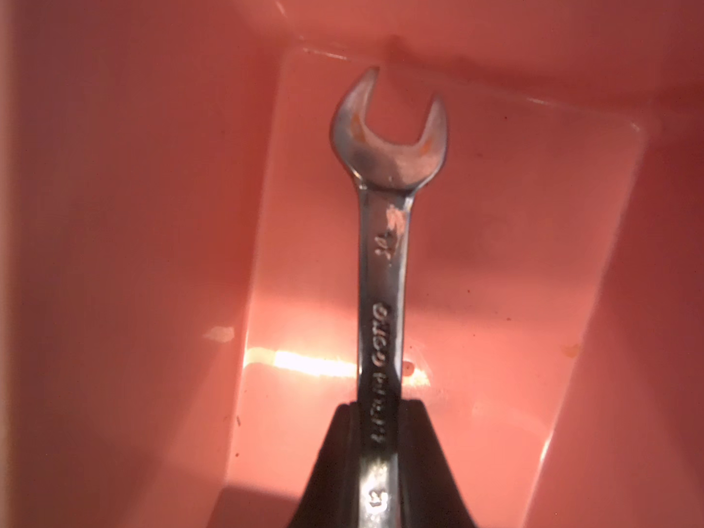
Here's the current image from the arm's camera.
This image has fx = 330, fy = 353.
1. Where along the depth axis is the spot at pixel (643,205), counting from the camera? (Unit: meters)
I'd estimate 0.114 m.
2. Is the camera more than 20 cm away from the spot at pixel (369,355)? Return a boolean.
False
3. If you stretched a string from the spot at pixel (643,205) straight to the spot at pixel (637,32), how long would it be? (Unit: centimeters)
Around 5.4 cm, point to point.
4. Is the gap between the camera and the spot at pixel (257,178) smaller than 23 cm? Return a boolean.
True
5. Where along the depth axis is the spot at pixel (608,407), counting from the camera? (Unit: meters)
Estimated at 0.117 m.
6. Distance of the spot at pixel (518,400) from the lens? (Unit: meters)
Maybe 0.140 m.
